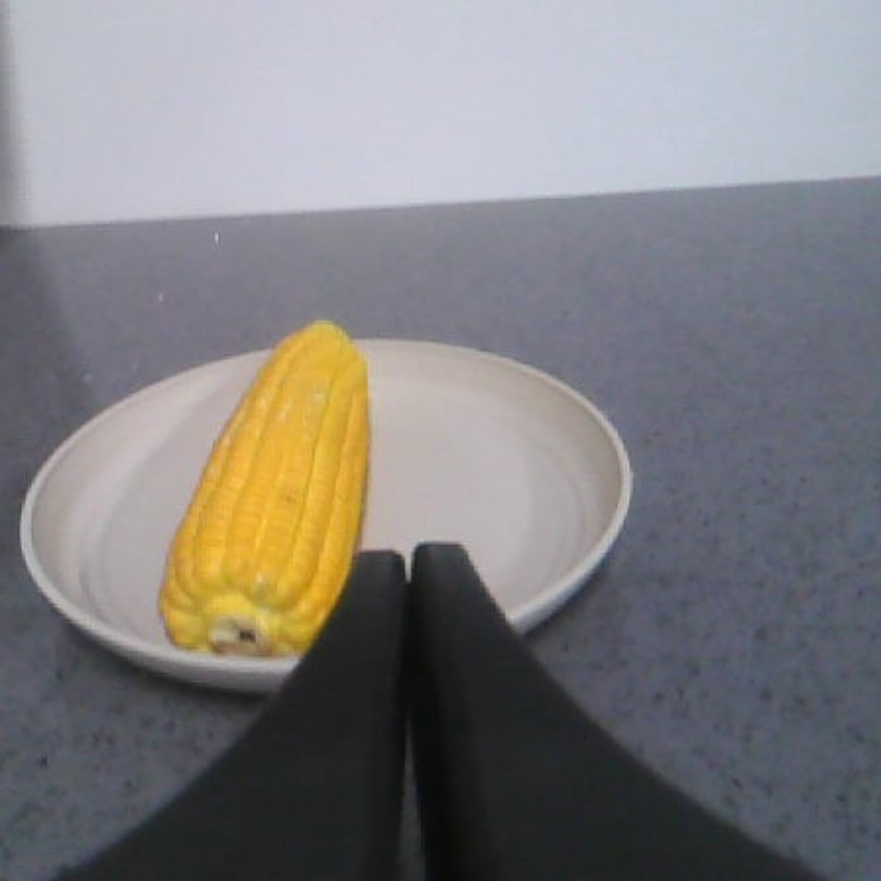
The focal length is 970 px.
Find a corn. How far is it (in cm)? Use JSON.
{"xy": [262, 547], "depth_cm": 25.0}
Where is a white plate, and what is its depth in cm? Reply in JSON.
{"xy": [494, 459], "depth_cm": 36.6}
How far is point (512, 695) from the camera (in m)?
0.08
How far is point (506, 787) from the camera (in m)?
0.07
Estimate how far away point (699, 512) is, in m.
0.34
